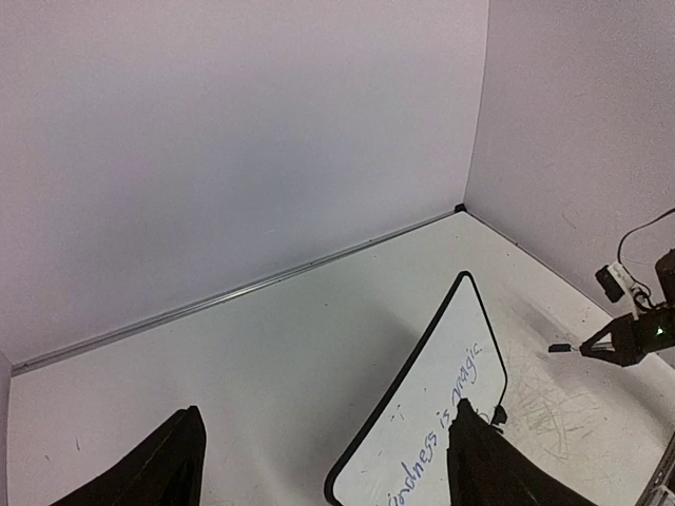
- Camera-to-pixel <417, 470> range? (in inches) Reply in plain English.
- I'd say 11.3 inches.
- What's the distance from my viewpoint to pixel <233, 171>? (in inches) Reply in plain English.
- It's about 22.4 inches away.
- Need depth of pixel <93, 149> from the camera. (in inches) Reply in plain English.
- Pixel <93, 149> sits about 17.1 inches away.
